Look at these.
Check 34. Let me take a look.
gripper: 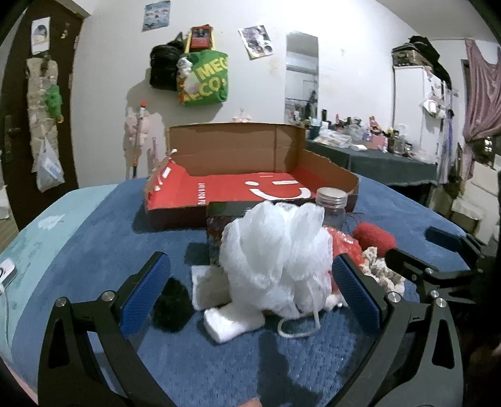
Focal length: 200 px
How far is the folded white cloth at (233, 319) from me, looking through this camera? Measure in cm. 13.1
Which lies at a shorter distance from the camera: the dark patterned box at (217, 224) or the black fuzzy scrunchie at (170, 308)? black fuzzy scrunchie
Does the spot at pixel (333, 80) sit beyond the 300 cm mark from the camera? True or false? False.
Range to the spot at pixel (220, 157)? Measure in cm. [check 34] 49.4
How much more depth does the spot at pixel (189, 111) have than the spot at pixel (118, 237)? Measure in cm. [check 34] 97.3
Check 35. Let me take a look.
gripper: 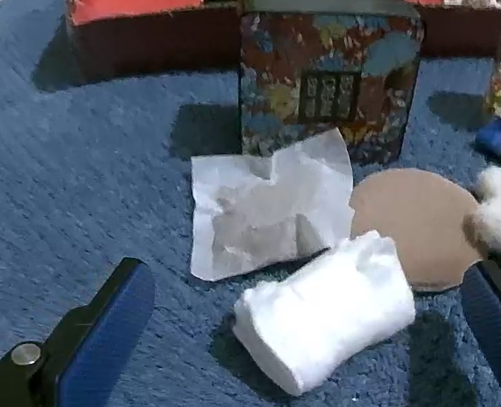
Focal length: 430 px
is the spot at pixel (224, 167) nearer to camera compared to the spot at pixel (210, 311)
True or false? False.
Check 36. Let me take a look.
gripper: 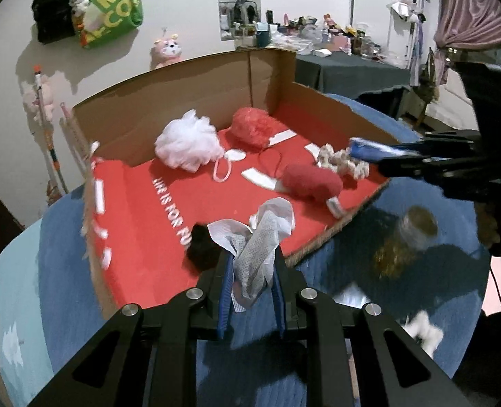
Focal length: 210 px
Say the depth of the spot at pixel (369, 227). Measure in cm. 22.0
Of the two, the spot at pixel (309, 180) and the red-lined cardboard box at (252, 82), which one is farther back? red-lined cardboard box at (252, 82)
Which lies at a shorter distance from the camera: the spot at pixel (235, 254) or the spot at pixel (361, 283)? spot at pixel (235, 254)
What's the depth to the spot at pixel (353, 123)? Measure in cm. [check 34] 135.7
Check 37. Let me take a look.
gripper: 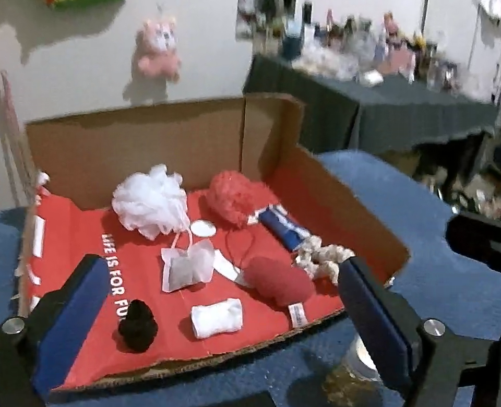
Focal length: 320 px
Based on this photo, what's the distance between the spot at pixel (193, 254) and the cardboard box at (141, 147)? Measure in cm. 15.1
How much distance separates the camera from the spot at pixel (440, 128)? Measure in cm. 112.4
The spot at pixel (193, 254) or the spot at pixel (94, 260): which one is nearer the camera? spot at pixel (94, 260)
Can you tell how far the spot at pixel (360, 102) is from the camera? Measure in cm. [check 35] 15.4
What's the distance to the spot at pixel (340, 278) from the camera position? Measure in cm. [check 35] 11.1
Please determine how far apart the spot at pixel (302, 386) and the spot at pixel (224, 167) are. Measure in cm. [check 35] 9.1
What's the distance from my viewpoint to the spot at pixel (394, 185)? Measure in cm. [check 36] 26.5
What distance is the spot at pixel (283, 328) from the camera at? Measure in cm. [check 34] 13.8
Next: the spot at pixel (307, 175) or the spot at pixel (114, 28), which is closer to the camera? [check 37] spot at pixel (307, 175)
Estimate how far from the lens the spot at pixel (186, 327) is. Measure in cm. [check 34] 13.4
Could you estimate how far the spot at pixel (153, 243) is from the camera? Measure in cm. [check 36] 20.7
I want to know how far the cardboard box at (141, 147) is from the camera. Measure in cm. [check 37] 37.9
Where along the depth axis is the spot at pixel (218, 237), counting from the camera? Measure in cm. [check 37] 39.0
